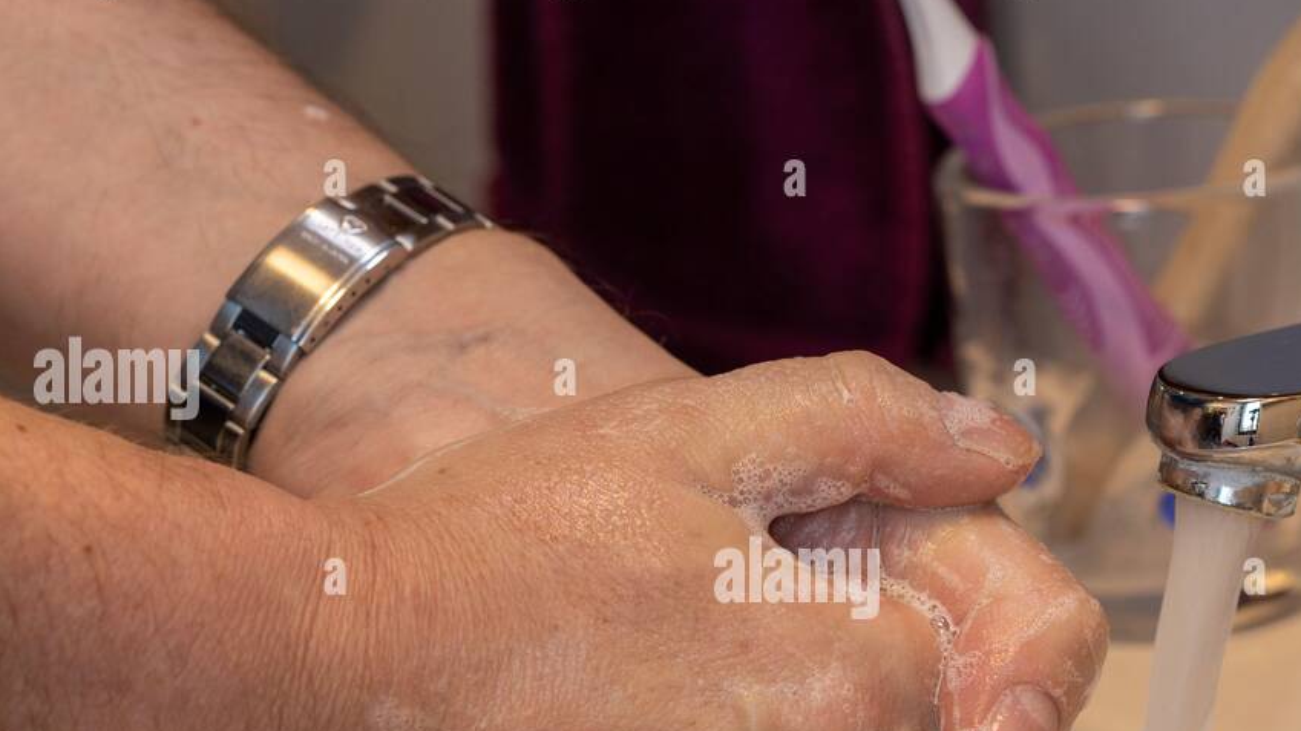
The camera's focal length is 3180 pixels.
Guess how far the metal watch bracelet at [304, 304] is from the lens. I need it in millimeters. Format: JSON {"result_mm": 495}
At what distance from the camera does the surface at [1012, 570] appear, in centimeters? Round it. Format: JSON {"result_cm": 46}
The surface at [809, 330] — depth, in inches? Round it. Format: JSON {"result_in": 25}
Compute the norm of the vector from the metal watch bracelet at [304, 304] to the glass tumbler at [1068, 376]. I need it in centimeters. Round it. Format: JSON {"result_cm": 14}
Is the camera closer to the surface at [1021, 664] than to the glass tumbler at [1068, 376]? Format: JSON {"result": true}
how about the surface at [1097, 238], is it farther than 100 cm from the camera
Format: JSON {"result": false}
